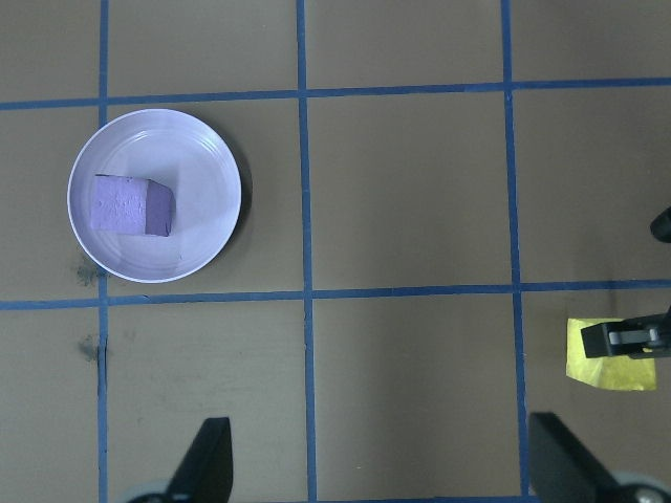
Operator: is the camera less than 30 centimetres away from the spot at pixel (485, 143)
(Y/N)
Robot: N
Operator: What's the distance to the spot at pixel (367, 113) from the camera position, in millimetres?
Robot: I'd estimate 575 millimetres.
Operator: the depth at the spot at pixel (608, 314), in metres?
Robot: Approximately 0.553 metres.
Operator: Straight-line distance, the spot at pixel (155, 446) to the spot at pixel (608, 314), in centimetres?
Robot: Around 54.1 centimetres.
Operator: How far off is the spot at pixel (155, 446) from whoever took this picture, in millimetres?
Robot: Approximately 556 millimetres.
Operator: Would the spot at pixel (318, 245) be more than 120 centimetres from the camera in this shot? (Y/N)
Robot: N
